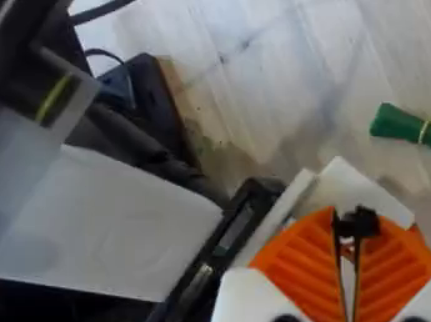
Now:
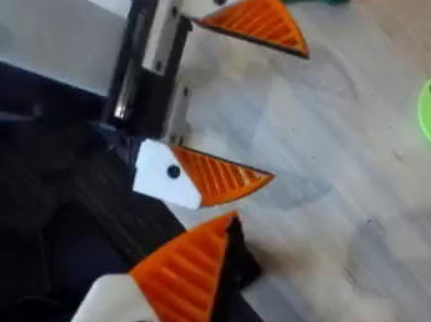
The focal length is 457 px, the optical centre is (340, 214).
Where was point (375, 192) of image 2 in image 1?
out of view
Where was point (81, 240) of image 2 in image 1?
hidden
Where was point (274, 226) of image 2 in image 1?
out of view
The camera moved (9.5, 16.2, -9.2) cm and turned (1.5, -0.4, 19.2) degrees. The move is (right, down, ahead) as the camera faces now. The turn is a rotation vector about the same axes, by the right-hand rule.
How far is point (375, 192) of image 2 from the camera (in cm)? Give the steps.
Same point in image 1: out of view, so can't triangulate
Depth ~ 50.3 cm
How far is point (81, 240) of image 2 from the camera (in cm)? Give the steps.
Same point in image 1: hidden, so can't triangulate
Depth ~ 153.5 cm
